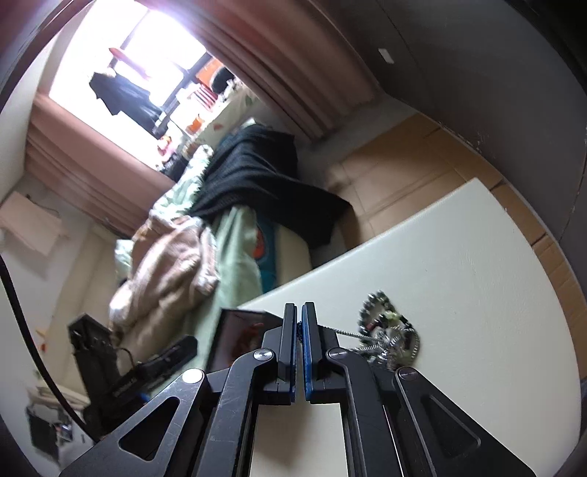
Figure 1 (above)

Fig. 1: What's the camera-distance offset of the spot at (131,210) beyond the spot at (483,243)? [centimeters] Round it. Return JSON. {"answer_cm": 151}
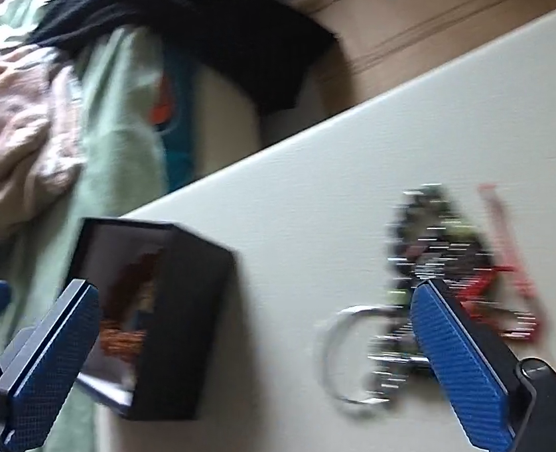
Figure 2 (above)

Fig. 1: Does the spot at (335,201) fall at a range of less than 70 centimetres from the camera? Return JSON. {"answer": false}
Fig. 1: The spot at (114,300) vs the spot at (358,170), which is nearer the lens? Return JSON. {"answer": "spot at (114,300)"}
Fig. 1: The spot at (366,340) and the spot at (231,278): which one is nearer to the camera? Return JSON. {"answer": "spot at (366,340)"}
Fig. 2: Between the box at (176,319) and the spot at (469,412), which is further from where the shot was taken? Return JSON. {"answer": "box at (176,319)"}
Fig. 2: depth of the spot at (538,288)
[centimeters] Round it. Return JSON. {"answer_cm": 16}
